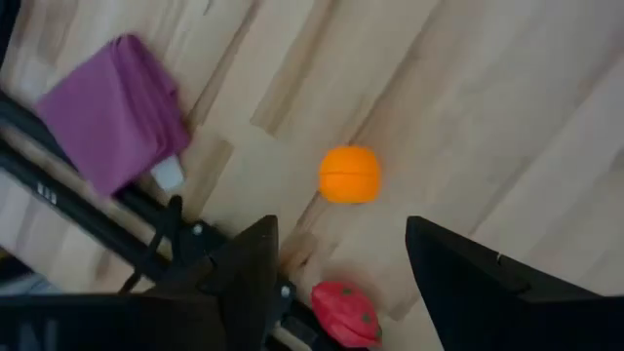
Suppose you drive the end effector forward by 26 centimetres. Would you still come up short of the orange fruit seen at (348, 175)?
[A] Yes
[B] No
B

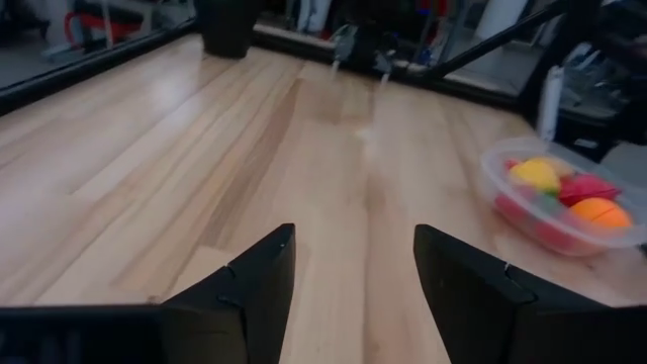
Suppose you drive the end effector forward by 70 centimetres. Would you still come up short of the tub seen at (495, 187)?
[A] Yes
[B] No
B

